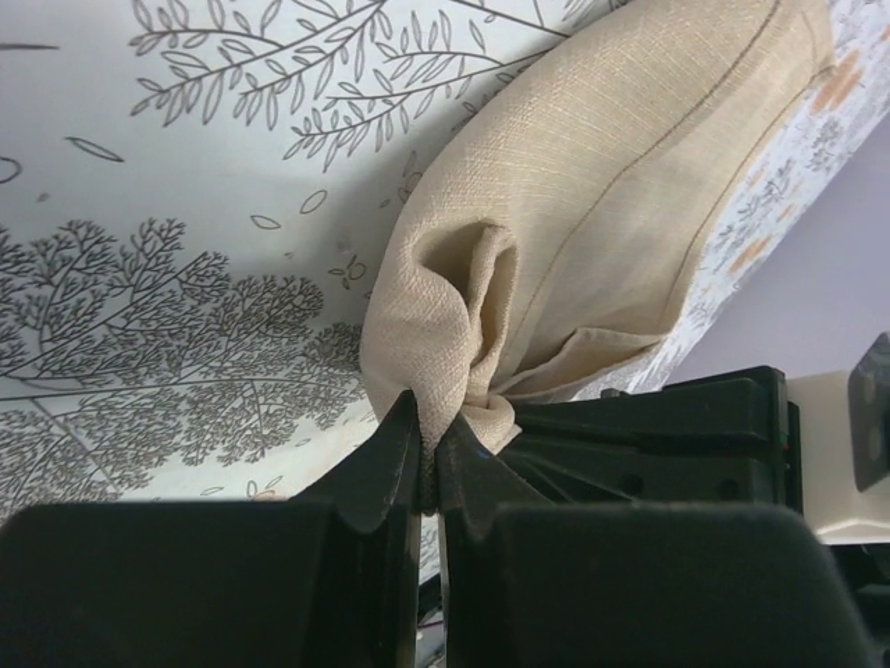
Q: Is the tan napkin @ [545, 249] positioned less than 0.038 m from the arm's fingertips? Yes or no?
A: no
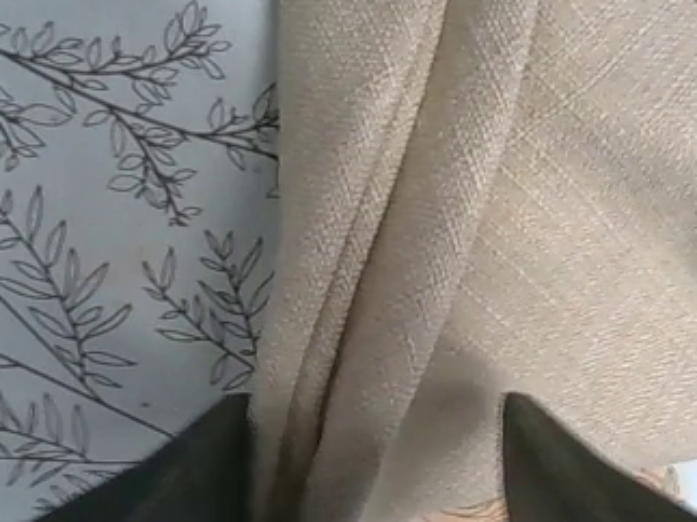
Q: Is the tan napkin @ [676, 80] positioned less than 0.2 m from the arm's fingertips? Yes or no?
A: yes
